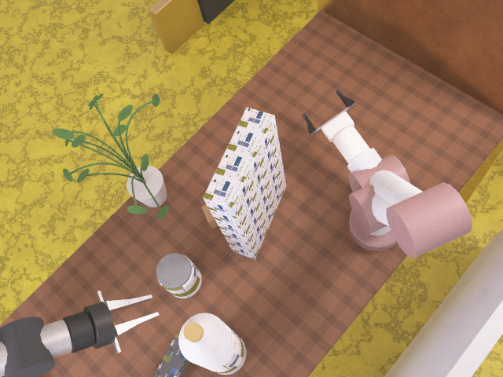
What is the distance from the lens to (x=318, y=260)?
1151mm

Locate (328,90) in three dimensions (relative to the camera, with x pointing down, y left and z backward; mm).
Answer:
(-259, -203, -1334)

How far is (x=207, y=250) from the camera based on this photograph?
3.922 feet

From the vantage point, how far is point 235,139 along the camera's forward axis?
3.067ft

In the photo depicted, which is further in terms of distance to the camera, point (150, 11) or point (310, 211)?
point (150, 11)

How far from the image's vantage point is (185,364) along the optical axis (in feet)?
3.533

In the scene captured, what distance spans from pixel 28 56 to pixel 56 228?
992 mm

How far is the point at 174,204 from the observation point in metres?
1.256

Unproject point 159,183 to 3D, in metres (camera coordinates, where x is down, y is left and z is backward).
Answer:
(-0.012, 0.217, -1.194)

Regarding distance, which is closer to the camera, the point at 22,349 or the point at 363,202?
the point at 22,349

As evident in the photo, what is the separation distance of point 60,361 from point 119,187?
1.128 m

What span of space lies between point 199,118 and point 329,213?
1.219 meters

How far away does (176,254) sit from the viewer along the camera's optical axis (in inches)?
42.95

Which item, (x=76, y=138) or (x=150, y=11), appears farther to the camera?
(x=150, y=11)

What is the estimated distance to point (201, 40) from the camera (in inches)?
96.75

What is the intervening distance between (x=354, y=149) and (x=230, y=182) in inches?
13.28

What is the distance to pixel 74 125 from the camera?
7.705ft
